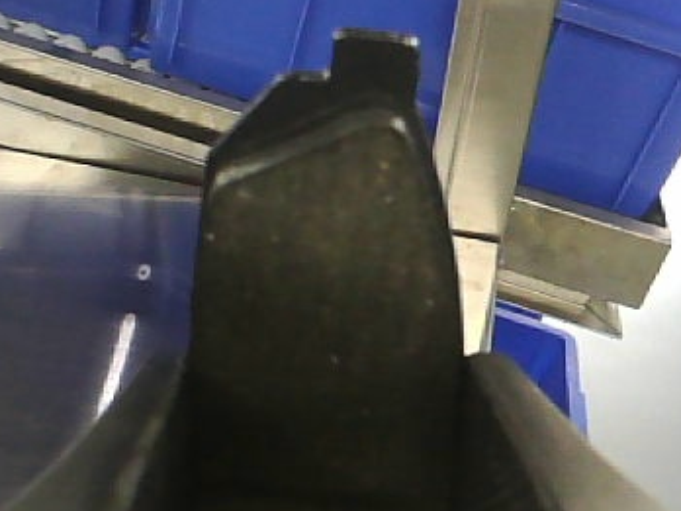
**Question:** How far apart are the surface at (523, 300) and the surface at (400, 371) in real space, point to point, in inches? Digits only.
**Answer:** 29.0

**Question:** Depth reading at the surface at (523, 300), in inches? Digits only.
**Answer:** 32.8

**Question:** Please identify which of the surface at (286, 108) and the surface at (574, 510) is nearest the camera.
**Answer:** surface at (574, 510)

**Question:** Determine whether the surface at (636, 394) is located at a distance greater than 30 inches from the camera.
**Answer:** Yes

**Question:** Now determine: the surface at (400, 371) or the surface at (116, 320), which is farther from the camera?
**Answer:** surface at (116, 320)

**Question:** What's the z-distance of the surface at (568, 190) from the camera, in inches? Digits only.
**Answer:** 31.6

**Question:** Work out how far the surface at (636, 394) is from the surface at (568, 190). Report lengths in inches. Digits only.
**Answer:** 46.5

**Question:** Work out how far the surface at (286, 108) is from the surface at (116, 320). Report lengths in inches. Digits only.
**Answer:** 20.2

